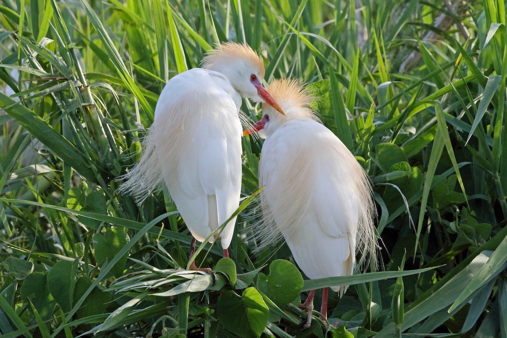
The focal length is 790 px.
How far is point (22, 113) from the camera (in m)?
1.199
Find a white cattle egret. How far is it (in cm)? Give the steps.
Pixel: (311, 191)
Edge pixels: (280, 82), (341, 295)
Apparent size = √((341 - 280)² + (295 - 82)²) = 222 px
Physical size ≈ 35.0 cm
Distance from the camera = focal length × physical size / apparent size = 790 × 35.0 / 222 = 124.5 cm
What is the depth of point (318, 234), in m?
1.234
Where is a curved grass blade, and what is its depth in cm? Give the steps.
Pixel: (359, 279)
Edge pixels: (303, 286), (438, 266)
Apparent size = √((438 - 303)² + (286 - 266)²) = 136 px
Physical size ≈ 17.8 cm
Distance from the camera = focal length × physical size / apparent size = 790 × 17.8 / 136 = 103.4 cm
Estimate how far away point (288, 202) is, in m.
1.252
